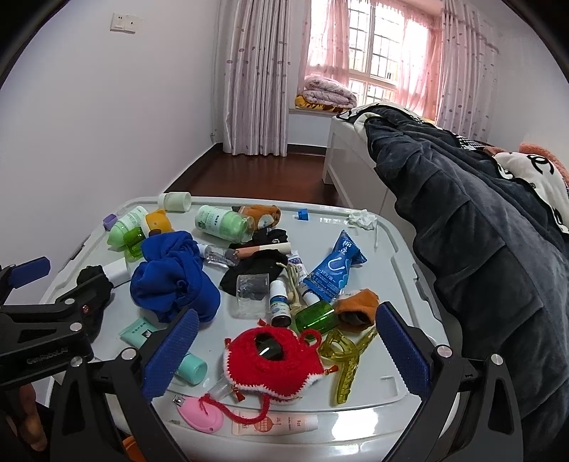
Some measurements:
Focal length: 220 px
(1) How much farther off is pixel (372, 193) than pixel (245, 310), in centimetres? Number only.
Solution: 42.0
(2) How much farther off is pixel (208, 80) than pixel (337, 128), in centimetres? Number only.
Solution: 19.9
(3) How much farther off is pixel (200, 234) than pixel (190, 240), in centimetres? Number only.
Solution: 8.6
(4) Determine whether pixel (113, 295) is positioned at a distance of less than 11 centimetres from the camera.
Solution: No.
